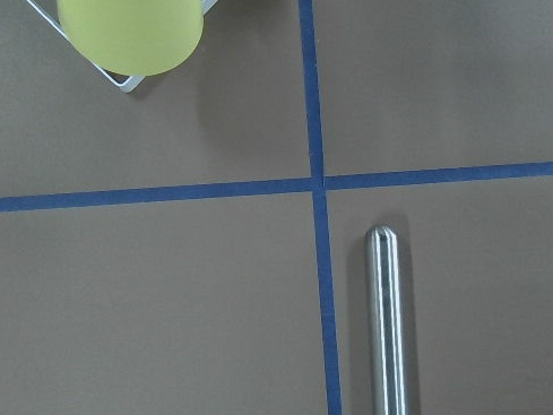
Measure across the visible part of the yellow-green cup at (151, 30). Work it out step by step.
True size ≈ 7.1 cm
Edges: (65, 30), (201, 30)
Size in the image = 201 − 65 = 136 px
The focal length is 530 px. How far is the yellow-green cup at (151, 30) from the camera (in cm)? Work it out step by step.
Depth = focal length × true size ÷ size in the image = 530 × 7.1 ÷ 136 = 27.7 cm
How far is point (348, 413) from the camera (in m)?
0.38
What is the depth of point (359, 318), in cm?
37.8
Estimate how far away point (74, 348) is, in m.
0.37
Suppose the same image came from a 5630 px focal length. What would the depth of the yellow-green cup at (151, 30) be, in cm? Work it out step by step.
Depth = focal length × true size ÷ size in the image = 5630 × 7.1 ÷ 136 = 293.9 cm
